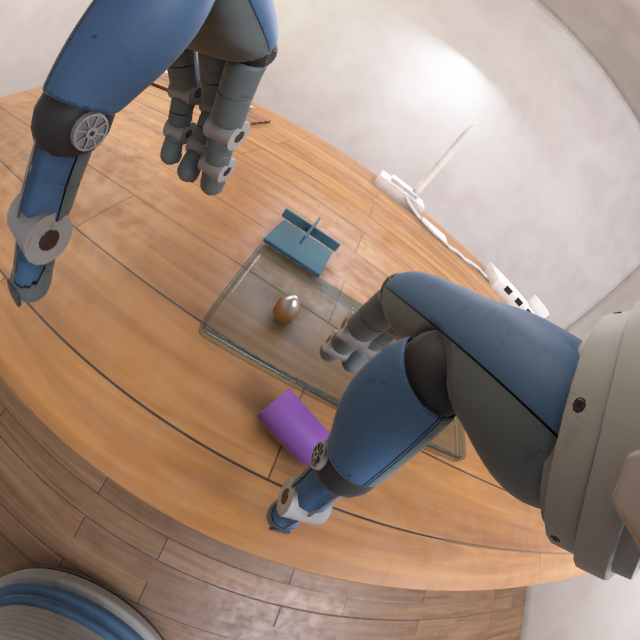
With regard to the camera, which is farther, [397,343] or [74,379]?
[74,379]

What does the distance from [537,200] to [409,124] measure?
1128 millimetres

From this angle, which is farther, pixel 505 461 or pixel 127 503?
pixel 127 503

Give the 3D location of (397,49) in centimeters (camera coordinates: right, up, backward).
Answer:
(52.0, 181.5, -130.8)

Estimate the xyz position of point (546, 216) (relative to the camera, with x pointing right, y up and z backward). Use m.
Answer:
(1.773, 0.810, -1.699)

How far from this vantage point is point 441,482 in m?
0.349

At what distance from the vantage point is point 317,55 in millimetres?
1458

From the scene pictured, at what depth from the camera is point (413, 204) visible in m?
1.053

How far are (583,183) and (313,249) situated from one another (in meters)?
2.417

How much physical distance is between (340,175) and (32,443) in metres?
1.371

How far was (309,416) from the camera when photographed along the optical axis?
0.267 metres

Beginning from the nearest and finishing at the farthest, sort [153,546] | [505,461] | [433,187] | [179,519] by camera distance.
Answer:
[505,461] < [179,519] < [153,546] < [433,187]

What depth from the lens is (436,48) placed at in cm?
122.6

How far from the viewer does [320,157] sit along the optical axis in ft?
3.045

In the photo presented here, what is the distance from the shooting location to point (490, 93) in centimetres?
131.3

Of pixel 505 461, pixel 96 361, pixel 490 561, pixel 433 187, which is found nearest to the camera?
pixel 505 461

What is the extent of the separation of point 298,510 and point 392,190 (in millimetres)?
1125

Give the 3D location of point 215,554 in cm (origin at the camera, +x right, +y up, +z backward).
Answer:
(-33.5, -75.1, -67.9)

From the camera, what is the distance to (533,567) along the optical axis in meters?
0.315

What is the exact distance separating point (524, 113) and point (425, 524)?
2357mm

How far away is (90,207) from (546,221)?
262.0cm

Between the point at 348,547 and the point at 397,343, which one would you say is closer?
the point at 397,343

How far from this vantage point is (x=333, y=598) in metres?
0.729
